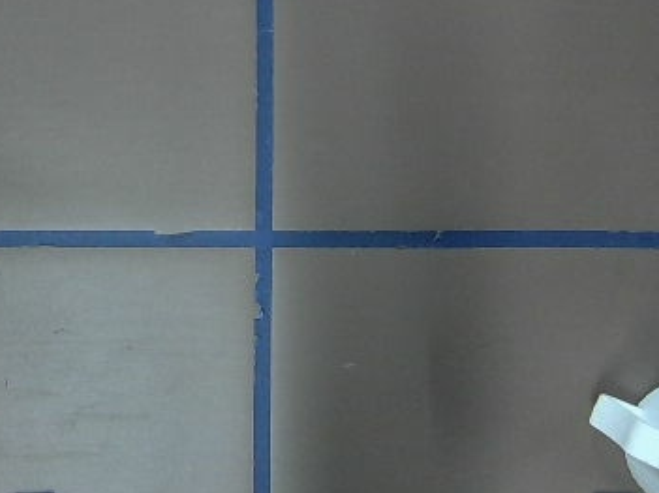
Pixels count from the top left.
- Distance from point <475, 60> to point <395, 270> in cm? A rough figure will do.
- 13cm
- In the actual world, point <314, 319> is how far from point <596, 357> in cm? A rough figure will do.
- 17cm
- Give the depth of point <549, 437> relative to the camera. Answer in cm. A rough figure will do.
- 53cm
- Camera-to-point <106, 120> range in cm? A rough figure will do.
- 49cm
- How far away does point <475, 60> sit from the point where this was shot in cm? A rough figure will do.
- 50cm
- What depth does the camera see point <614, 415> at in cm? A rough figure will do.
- 50cm
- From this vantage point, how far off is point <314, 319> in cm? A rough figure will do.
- 51cm
